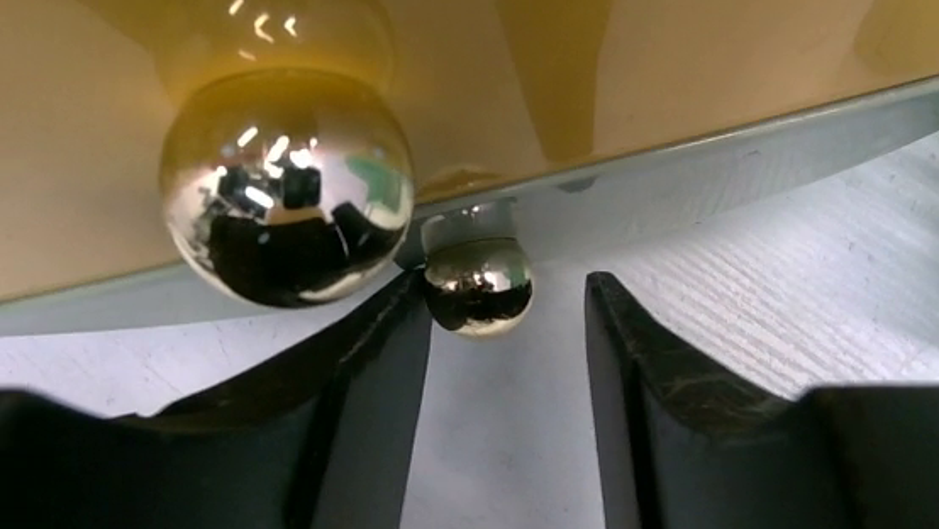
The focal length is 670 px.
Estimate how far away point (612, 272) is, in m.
0.191
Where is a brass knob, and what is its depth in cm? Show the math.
Pixel: (283, 178)
Opposite edges: (161, 187), (412, 187)
Size in the image = 412 − 161 = 251 px
Physical size ≈ 2.7 cm
Distance from the camera = focal length × physical size ÷ size in the image = 670 × 2.7 ÷ 251 = 7.2 cm
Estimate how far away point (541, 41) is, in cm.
8.0
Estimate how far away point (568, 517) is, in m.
0.180
